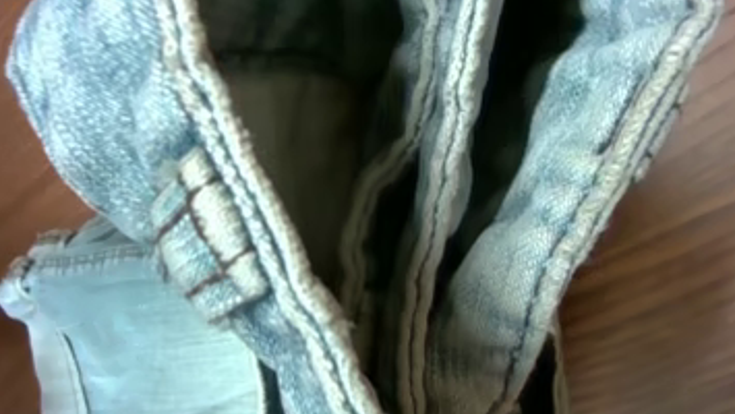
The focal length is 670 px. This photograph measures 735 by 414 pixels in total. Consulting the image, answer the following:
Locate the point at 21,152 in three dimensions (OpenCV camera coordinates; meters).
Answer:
(-0.233, -0.036, 0.467)

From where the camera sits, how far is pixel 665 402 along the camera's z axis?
0.940 feet

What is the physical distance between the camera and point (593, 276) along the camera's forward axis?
30.1 centimetres

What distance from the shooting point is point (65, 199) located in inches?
17.71

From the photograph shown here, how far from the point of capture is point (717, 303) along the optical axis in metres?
0.278

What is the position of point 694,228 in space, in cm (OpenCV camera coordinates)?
(14.1, 0.9, 28.3)

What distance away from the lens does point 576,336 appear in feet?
0.998

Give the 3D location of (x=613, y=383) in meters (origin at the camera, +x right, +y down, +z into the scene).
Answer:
(0.113, 0.081, 0.296)

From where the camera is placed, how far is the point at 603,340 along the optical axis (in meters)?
0.299

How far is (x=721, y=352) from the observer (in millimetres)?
277

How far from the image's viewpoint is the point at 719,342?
27.7 centimetres

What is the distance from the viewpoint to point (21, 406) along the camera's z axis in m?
0.472
